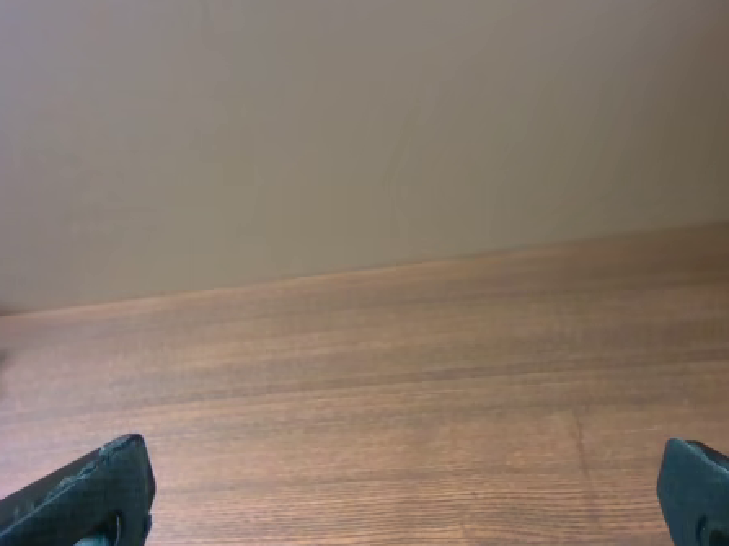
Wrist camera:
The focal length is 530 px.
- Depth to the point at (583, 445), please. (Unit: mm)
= 327
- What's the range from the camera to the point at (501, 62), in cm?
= 50.9
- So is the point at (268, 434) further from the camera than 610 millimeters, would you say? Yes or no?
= no
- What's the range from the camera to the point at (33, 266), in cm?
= 70.3
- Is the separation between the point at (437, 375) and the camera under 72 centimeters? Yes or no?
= yes
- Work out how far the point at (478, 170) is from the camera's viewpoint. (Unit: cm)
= 56.5
